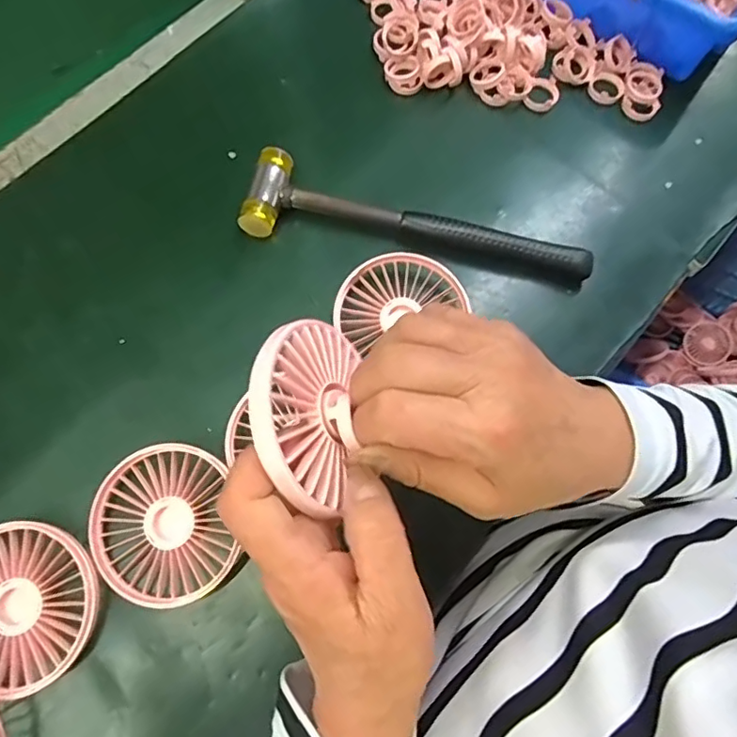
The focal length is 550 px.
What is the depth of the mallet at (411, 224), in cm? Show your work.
Opposite edges: (254, 172), (584, 280)
True size ≈ 24.5 cm
Size in the image = √((584 − 254)² + (280 − 172)²) = 347 px
Depth = focal length × true size ÷ size in the image = 550 × 24.5 ÷ 347 = 38.8 cm
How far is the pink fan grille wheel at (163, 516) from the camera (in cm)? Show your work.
Opposite edges: (163, 443), (163, 609)
True size ≈ 9.7 cm
Size in the image = 609 − 443 = 166 px
Depth = focal length × true size ÷ size in the image = 550 × 9.7 ÷ 166 = 32.1 cm
